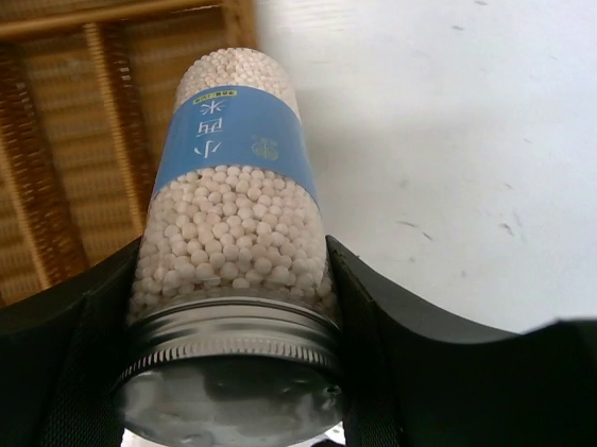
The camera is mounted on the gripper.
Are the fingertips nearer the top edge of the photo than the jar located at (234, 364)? Yes.
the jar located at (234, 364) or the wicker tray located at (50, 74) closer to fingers The jar.
